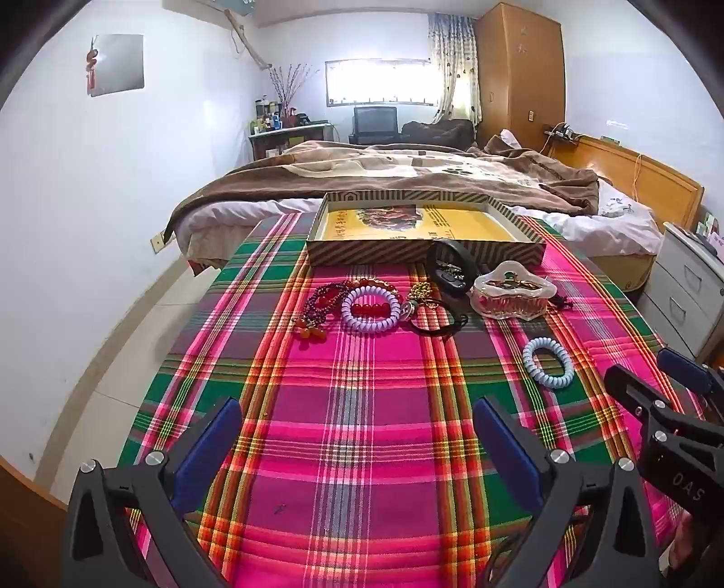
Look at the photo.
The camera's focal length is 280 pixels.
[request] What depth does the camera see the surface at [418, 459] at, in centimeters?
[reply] 15.5 centimeters.
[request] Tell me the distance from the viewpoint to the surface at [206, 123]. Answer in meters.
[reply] 1.414 meters.
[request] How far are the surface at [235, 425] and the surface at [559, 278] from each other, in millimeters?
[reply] 400 millimeters.
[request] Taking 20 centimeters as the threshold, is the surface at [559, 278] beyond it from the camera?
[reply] Yes.
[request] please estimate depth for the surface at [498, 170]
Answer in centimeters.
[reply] 123.1 centimeters.
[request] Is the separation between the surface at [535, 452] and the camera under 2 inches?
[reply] No.
